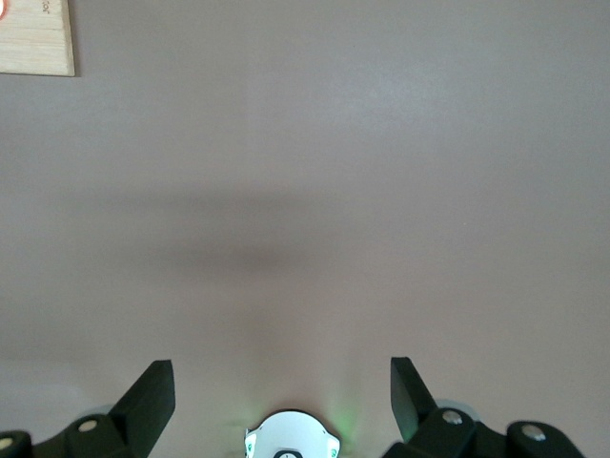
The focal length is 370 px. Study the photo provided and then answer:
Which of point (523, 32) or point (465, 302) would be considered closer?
point (523, 32)

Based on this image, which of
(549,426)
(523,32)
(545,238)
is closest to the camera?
(549,426)

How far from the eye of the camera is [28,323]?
70.7 cm

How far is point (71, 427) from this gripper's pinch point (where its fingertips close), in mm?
82

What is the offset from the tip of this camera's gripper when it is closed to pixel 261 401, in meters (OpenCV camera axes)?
(-0.080, 0.278, 0.562)

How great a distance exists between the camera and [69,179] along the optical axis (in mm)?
634

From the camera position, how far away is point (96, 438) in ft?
0.323

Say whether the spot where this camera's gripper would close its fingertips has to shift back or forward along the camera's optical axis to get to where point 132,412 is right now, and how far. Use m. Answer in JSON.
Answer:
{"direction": "back", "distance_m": 0.049}

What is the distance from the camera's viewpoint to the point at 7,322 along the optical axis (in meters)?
0.708

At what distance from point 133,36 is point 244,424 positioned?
2.396 ft

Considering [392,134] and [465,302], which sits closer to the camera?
[392,134]

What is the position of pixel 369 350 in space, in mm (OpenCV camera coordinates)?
(116, 225, 689)

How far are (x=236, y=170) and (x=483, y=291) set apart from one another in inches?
18.90

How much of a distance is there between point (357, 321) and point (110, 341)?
1.568ft

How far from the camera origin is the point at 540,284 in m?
0.644

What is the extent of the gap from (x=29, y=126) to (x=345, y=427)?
797 mm

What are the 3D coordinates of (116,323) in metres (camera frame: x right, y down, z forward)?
(-0.364, 0.178, 0.699)

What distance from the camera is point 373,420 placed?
2.382 ft

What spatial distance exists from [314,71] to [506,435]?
1.861 feet

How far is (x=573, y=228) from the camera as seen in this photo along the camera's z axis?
618mm

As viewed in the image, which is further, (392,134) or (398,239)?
(398,239)

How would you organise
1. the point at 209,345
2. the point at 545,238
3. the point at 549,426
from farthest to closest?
the point at 209,345 → the point at 545,238 → the point at 549,426

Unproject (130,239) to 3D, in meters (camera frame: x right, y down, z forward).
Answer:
(-0.317, 0.017, 0.656)

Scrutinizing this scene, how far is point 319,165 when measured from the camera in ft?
2.005

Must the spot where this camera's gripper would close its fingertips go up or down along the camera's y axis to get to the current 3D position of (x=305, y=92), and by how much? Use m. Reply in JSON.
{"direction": "up", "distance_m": 0.279}

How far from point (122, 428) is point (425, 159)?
0.577 metres

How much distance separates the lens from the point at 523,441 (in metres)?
0.092
